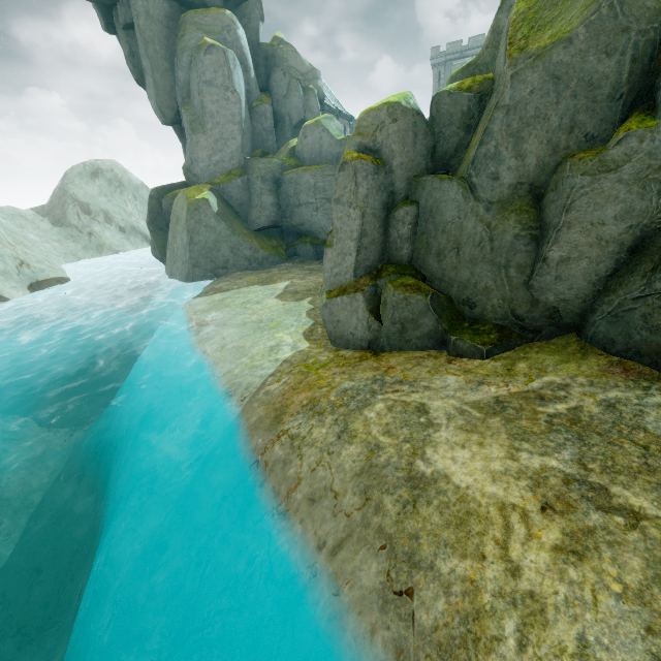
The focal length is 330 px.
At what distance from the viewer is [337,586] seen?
4070mm

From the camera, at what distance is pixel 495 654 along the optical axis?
2945mm

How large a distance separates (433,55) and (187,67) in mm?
43115

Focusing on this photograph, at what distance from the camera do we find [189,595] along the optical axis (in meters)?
5.20

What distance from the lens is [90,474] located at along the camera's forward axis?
41.0 ft

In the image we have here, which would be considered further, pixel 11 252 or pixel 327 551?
pixel 11 252

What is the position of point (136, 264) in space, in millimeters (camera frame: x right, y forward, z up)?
(-26880, 45875, 9103)

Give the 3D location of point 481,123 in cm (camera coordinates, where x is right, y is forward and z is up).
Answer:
(317, 693, 434)

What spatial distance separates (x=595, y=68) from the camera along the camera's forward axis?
208 inches

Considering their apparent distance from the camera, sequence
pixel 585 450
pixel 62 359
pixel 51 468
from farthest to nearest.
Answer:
1. pixel 62 359
2. pixel 51 468
3. pixel 585 450

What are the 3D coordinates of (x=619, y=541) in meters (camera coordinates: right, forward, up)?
(2.82, 3.23, -2.07)

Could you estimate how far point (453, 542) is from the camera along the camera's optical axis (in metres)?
3.67

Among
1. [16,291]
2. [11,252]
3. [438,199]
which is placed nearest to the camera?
[438,199]

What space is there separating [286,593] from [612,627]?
351cm

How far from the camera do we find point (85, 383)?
2064 centimetres

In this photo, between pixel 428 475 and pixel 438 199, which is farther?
pixel 438 199

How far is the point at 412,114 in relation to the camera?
299 inches

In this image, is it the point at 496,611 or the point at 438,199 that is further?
the point at 438,199

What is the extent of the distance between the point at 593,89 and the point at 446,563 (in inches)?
290

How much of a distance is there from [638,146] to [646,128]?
0.73 ft

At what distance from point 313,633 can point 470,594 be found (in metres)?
1.99

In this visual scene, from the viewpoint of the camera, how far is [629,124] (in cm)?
507

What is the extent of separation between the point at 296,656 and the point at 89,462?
12796 millimetres
